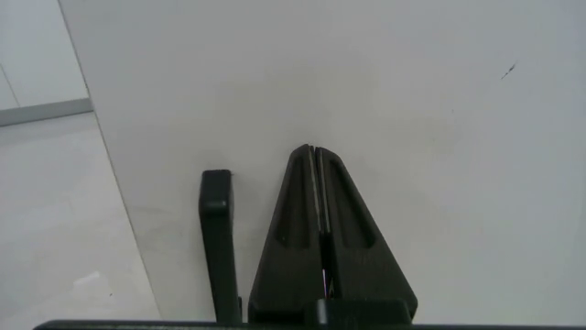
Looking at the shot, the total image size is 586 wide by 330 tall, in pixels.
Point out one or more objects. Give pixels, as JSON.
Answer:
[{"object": "black handle", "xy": [217, 239]}]

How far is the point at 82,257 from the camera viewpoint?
3.142ft

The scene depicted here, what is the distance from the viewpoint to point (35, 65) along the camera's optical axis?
1586 millimetres

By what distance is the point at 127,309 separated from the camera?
81.2 cm

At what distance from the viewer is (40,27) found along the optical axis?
5.062 feet

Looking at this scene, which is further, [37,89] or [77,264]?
[37,89]

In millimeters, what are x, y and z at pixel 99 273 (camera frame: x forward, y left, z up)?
(910, 579, -328)

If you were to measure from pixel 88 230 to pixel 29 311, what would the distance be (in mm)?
310

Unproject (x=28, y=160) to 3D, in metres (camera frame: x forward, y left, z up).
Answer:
(1.408, 1.225, 0.021)

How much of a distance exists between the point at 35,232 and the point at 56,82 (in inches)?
40.71

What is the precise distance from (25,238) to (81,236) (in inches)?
6.37

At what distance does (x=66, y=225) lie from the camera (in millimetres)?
1064

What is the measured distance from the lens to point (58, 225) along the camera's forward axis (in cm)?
106.0

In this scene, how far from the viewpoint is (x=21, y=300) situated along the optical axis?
805 mm

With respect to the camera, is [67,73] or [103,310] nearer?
[103,310]

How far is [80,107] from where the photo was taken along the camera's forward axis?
1.765m

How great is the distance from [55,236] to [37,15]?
1.219 m
